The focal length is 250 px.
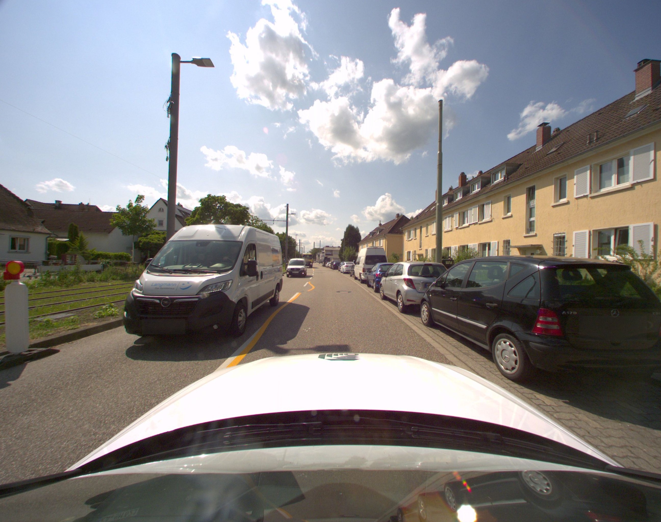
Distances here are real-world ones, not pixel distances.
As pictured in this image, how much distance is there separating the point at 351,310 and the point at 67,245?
117 ft

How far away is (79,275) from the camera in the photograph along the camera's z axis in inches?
550

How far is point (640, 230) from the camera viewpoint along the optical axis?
9240 millimetres

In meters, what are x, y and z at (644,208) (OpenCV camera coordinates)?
(11.46, -1.87, 9.15)

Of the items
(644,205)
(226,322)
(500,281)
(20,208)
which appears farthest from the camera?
(20,208)

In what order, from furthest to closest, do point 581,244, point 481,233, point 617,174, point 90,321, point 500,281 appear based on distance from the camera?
1. point 481,233
2. point 581,244
3. point 617,174
4. point 90,321
5. point 500,281

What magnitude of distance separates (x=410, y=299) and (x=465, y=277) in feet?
9.02

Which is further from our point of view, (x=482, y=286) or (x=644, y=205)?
(x=644, y=205)

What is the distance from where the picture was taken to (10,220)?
22760 millimetres

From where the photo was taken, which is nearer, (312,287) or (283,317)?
(283,317)

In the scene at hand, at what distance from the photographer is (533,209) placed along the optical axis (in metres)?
14.4

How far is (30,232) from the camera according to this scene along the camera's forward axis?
23440 millimetres

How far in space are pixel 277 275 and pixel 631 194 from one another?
13.8 meters

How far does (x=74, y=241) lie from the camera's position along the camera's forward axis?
27.2 m

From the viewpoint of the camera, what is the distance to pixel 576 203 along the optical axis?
11.7 meters

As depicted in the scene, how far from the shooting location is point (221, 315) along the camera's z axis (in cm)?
479

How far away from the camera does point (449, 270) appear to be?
500 centimetres

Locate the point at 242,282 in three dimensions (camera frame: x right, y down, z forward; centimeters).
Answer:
(-201, 48, 534)

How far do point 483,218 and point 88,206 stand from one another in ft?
220

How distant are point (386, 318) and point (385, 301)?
8.49 feet

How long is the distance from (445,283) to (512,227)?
1396 centimetres

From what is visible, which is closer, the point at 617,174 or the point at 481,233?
the point at 617,174

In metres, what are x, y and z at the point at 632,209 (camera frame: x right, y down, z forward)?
(11.46, -1.90, 9.54)
